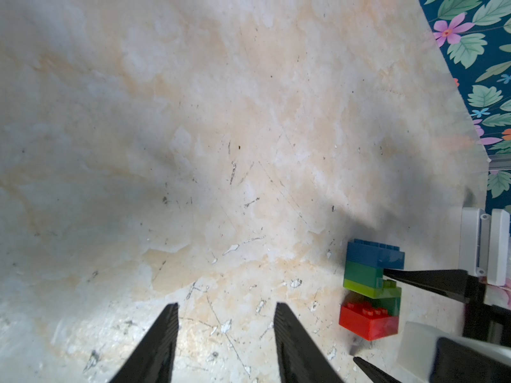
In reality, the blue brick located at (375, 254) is 1.0 inches wide.
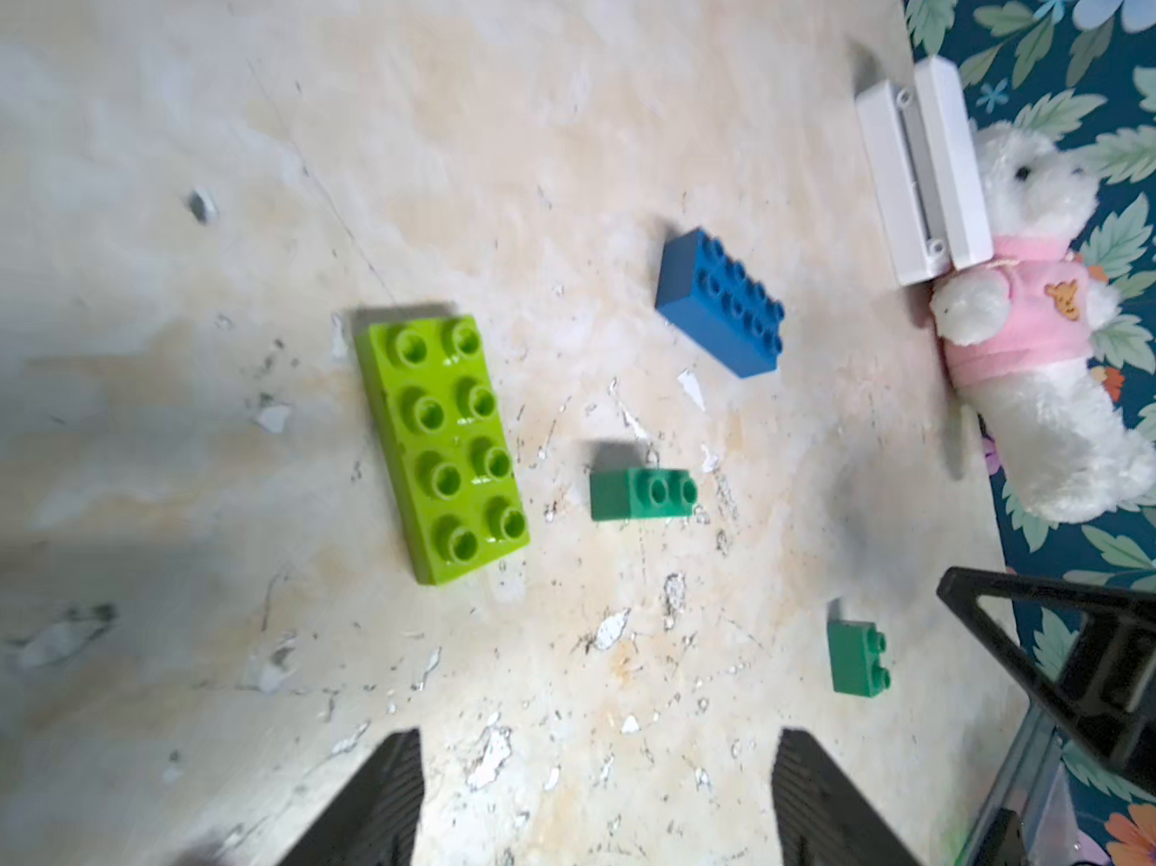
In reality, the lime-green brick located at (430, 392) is 1.3 inches wide.
